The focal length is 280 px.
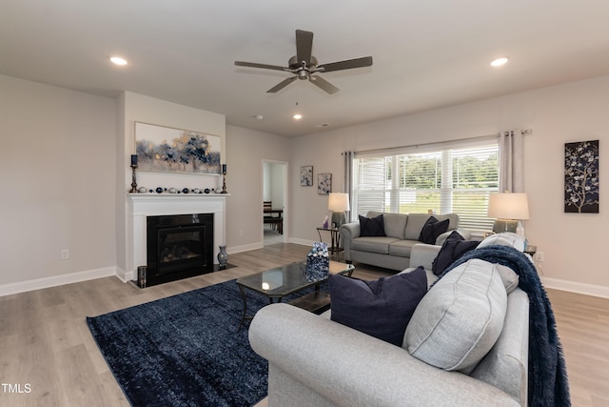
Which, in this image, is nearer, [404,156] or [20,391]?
[20,391]

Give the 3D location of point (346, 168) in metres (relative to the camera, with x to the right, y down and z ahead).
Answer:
(0.89, -0.74, 5.76)

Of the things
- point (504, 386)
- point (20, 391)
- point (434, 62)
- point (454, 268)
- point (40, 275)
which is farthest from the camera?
point (40, 275)

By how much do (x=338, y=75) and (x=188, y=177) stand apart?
285 centimetres

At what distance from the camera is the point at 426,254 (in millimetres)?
2848

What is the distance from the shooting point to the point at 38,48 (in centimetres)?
271

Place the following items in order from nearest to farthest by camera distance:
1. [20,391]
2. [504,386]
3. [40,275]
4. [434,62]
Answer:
1. [504,386]
2. [20,391]
3. [434,62]
4. [40,275]

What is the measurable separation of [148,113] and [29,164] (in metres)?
1.57

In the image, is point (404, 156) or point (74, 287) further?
point (404, 156)

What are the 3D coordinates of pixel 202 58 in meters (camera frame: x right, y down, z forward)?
(-1.09, -1.54, 2.92)

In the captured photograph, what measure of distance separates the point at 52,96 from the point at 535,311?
535 centimetres

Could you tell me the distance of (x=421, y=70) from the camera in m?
3.18

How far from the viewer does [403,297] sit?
1.12m

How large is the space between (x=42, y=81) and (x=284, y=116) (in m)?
3.35

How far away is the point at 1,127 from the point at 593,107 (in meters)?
7.24

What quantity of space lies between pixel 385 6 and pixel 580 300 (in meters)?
3.91

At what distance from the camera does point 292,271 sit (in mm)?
2900

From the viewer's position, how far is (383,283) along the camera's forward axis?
121 cm

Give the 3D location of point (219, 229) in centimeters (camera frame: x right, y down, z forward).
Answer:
(-150, 45, 485)

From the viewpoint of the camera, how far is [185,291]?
353 cm

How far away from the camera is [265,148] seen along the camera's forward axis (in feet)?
20.9

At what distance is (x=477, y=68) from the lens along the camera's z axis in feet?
10.2

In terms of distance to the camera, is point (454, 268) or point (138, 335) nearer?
point (454, 268)
